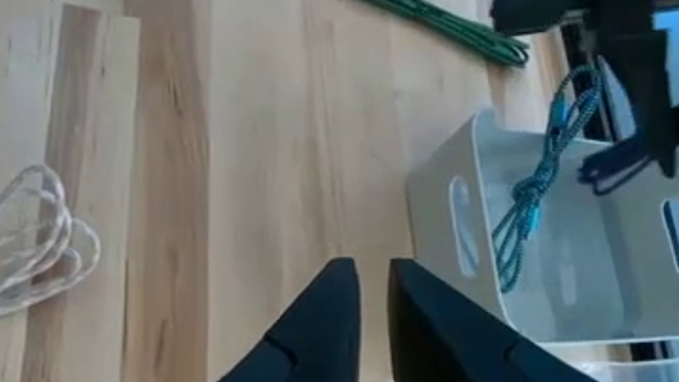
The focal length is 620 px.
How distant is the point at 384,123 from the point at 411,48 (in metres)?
0.073

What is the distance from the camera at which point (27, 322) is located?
11.39 inches

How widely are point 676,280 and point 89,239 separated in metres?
0.384

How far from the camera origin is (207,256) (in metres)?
0.340

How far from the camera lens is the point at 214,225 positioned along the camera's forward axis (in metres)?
0.347

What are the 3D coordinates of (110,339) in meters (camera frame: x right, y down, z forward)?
(-0.115, 0.074, 0.304)

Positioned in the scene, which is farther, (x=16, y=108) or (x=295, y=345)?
(x=16, y=108)

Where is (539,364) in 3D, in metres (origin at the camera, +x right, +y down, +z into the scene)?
(0.022, 0.019, 0.068)

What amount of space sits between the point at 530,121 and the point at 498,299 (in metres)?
0.216

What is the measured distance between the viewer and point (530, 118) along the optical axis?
0.494 metres

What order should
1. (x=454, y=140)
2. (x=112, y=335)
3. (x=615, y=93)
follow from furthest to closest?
(x=615, y=93), (x=454, y=140), (x=112, y=335)

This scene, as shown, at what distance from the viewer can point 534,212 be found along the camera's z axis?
16.70 inches

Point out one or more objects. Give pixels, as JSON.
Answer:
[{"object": "teal cable", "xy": [536, 195]}]

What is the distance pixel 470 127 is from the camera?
0.350 m

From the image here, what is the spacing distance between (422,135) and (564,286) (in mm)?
150

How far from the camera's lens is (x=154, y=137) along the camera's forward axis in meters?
0.347

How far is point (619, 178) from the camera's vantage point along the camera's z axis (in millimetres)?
338

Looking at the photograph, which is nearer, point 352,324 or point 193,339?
point 352,324
